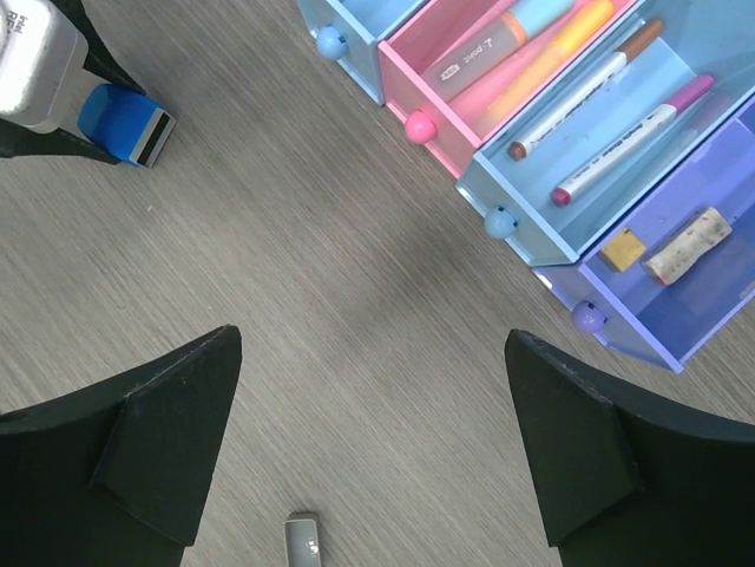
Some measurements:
Input: Does the block at (625, 248) lie closer than 0.1 m to the tips of the claw?
Output: no
Input: With 0.1 m more along my pointing direction, would I still be short of the pen at (690, 93)?
Output: yes
Input: Where does the pen at (690, 93) sit laterally compared with the fingertips?
Output: right: 0.198 m
